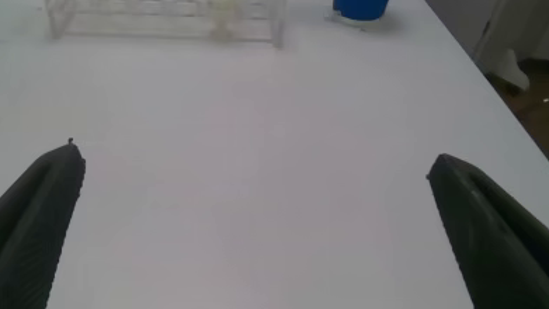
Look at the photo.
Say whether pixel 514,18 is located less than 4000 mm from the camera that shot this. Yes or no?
Yes.

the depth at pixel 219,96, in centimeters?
40.5

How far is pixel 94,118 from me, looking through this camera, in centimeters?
36.2

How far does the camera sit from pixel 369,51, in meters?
0.494

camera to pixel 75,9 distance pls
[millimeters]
463

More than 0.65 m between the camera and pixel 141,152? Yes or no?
No.

